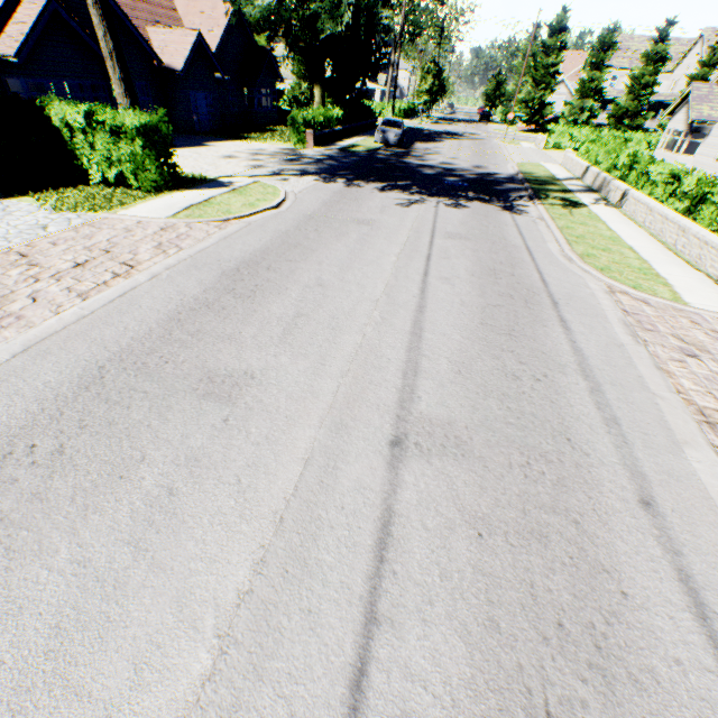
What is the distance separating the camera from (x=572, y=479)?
13.0 ft

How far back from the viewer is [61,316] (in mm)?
5707

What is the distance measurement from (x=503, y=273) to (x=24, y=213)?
40.6 feet

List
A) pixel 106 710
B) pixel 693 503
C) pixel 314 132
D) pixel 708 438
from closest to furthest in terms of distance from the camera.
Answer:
pixel 106 710, pixel 693 503, pixel 708 438, pixel 314 132

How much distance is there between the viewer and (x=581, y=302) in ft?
25.0

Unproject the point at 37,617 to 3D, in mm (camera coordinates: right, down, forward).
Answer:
(-2361, 1899, 2637)

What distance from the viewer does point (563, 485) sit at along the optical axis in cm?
391

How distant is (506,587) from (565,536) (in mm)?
864

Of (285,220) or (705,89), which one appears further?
(705,89)

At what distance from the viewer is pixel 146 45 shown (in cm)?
2042

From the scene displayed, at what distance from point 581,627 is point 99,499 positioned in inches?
170

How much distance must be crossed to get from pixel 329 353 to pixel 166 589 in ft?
11.3

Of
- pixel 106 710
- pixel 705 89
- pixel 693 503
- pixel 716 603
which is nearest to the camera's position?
pixel 106 710

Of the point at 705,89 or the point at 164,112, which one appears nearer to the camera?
the point at 164,112

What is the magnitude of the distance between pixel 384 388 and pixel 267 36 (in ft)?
146

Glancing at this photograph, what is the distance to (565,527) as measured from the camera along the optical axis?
3512mm

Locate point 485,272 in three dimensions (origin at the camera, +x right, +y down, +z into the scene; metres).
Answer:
(3.00, -2.07, 8.54)

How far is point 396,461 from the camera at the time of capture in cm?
400

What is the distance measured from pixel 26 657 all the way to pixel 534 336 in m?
7.09

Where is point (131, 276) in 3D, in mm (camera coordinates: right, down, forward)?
(-4422, -1605, 6988)

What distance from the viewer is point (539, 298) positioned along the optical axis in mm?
7582

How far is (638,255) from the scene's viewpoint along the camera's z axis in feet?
33.3
